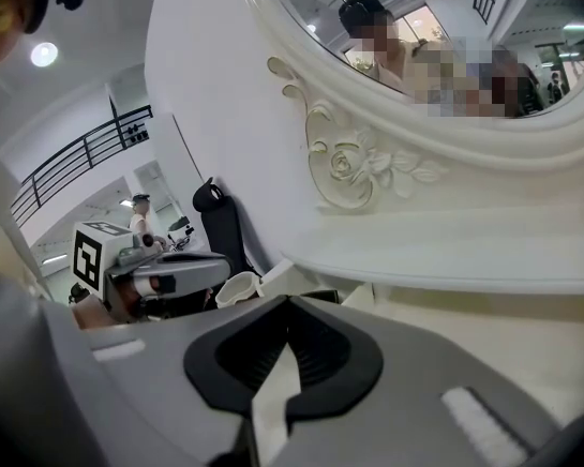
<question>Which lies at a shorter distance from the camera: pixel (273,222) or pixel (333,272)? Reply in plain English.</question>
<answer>Pixel (333,272) is nearer.</answer>
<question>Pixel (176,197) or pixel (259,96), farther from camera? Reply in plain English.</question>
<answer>Pixel (176,197) sits farther back.</answer>
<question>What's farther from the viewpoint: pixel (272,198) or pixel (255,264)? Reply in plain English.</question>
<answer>Probably pixel (255,264).</answer>
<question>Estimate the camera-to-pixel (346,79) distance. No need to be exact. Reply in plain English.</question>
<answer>It's 6 inches away.</answer>
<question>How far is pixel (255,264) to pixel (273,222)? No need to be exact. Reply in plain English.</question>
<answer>28 inches or so.</answer>
